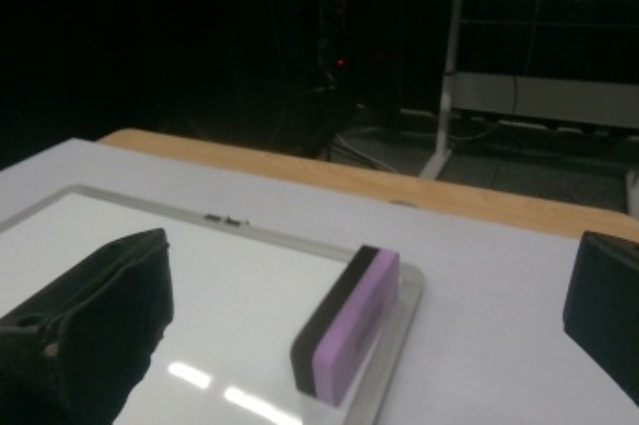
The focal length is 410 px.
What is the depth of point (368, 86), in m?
2.012
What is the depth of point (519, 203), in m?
0.470
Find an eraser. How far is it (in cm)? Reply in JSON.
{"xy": [333, 340], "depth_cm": 23.4}
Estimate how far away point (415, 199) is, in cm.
48.2
